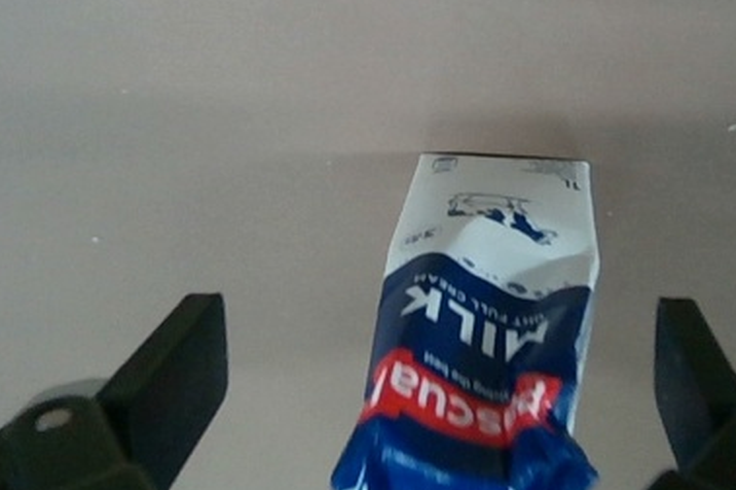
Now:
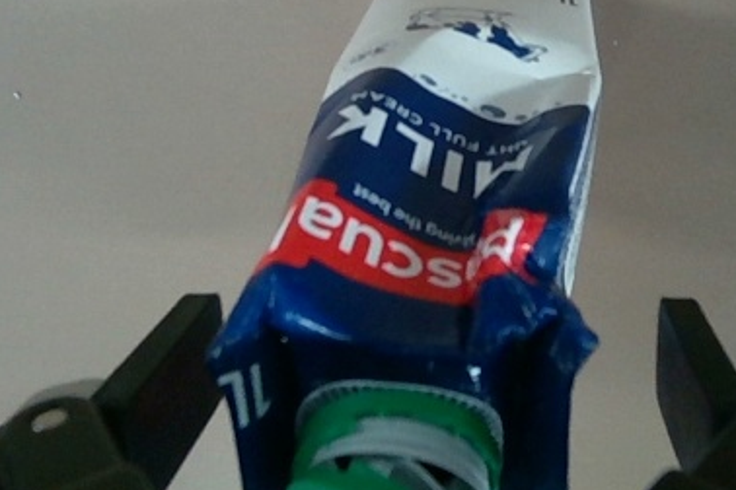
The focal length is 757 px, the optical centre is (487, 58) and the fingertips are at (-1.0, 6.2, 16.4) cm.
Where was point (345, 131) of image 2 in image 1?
[413, 309]
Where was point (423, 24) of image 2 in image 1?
[460, 210]
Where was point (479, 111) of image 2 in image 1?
[507, 288]
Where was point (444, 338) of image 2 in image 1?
[493, 472]
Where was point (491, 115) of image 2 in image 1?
[516, 292]
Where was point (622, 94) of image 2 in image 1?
[617, 258]
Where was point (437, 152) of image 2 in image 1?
[477, 324]
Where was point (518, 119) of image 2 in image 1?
[536, 295]
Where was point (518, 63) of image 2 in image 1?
[535, 246]
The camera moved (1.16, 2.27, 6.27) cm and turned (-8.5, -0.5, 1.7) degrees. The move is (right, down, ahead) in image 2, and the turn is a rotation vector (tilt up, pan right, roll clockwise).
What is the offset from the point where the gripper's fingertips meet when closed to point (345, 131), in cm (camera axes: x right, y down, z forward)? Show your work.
Match in image 1: (413, 309)
Lens distortion: small
With the camera's turn undone = (413, 309) rotated by (8.5, 0.5, -1.7) degrees = (428, 191)
Parallax in x = 428 - 345 = 83 px
Pixels from centre = 428 - 487 = -59 px
Depth = (focal length * move right - pixels from centre * move ahead) / parallax = (757 * 1.16 - (-59) * 6.27) / 83 = (878.12 - (-369.93)) / 83 = 1248.05 / 83 = 15.0 cm
Right of the camera = (x - centre x) * depth / focal length = (345 - 487) * 15.0 / 757 = -2.8 cm
Down from the camera = (y - centre y) * depth / focal length = (131 - 58) * 15.0 / 757 = 1.4 cm
Offset = (right, down, depth) - fingertips = (-2.8, 1.4, 15.0) - (-1.0, 6.2, 16.4) = (-1.8, -4.8, -1.4) cm
If I closed now, would that point be between the fingertips? no
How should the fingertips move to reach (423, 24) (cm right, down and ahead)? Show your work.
Match in image 1: (460, 210)
Lens distortion: small
With the camera's turn undone = (460, 210) rotated by (8.5, 0.5, -1.7) degrees = (470, 96)
Parallax in y = 96 - 24 = 72 px
Pixels from centre = 96 - 58 = 38 px
Depth = (focal length * move down - pixels from centre * move ahead) / parallax = (757 * 2.27 - 38 * 6.27) / 72 = (1718.39 - 238.26) / 72 = 1480.13 / 72 = 20.6 cm
Right of the camera = (x - centre x) * depth / focal length = (423 - 487) * 20.6 / 757 = -1.7 cm
Down from the camera = (y - centre y) * depth / focal length = (24 - 58) * 20.6 / 757 = -0.9 cm
Offset = (right, down, depth) - fingertips = (-1.7, -0.9, 20.6) - (-1.0, 6.2, 16.4) = (-0.7, -7.1, 4.2) cm
If I closed now, would that point be between the fingertips? no
